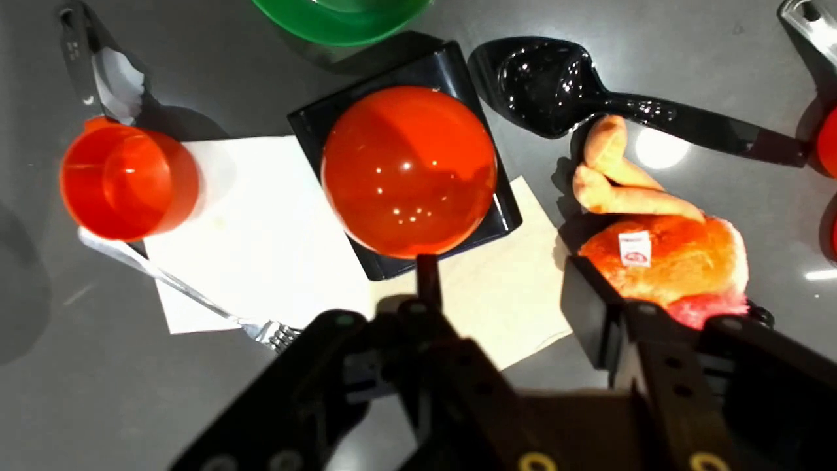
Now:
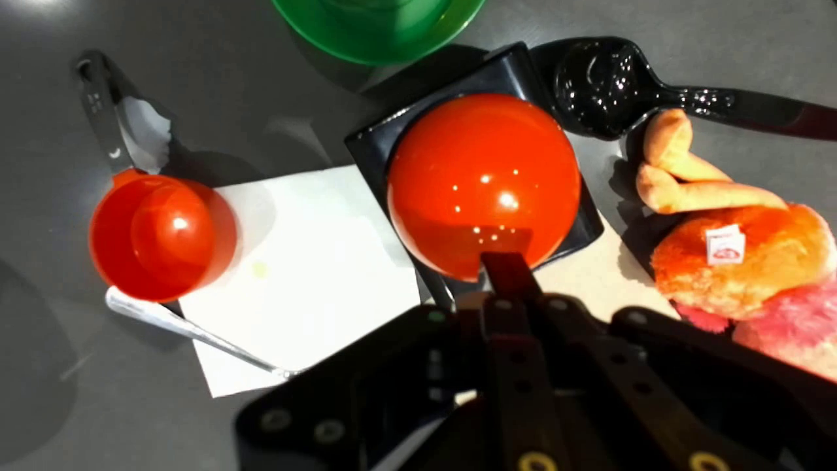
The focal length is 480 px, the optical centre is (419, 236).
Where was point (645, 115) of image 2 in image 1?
[587, 118]
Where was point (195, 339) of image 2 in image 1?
[157, 279]
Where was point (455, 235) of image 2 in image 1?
[377, 215]
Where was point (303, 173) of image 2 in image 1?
[266, 137]
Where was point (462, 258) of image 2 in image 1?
[385, 237]
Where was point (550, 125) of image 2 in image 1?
[472, 122]
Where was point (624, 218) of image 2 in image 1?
[562, 212]
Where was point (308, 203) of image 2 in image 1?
[268, 166]
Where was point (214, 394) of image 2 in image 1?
[173, 330]
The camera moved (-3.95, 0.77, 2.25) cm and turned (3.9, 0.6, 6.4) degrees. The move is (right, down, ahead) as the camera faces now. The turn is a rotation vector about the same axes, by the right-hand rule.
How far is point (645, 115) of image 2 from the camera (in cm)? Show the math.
Match in image 1: (587, 118)
Lens distortion: small
With the camera's turn undone = (587, 118) rotated by (-3.9, -0.6, -6.4) degrees = (567, 135)
Parallax in x = 567 - 645 = -78 px
Pixels from centre = 567 - 419 = 148 px
Depth = (focal length · move right - pixels from centre · move ahead) / parallax = (480 · (-3.95) - 148 · 2.25) / (-78) = (-1896 - 333) / (-78) = -2229 / (-78) = 28.6 cm
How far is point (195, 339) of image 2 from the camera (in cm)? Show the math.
Match in image 1: (157, 279)
Lens distortion: small
With the camera's turn undone = (157, 279) rotated by (-3.9, -0.6, -6.4) degrees = (156, 342)
Parallax in x = 156 - 195 = -39 px
Pixels from centre = 156 - 419 = -263 px
Depth = (focal length · move right - pixels from centre · move ahead) / parallax = (480 · (-3.95) - (-263) · 2.25) / (-39) = (-1896 - (-591.75)) / (-39) = -1304.25 / (-39) = 33.4 cm
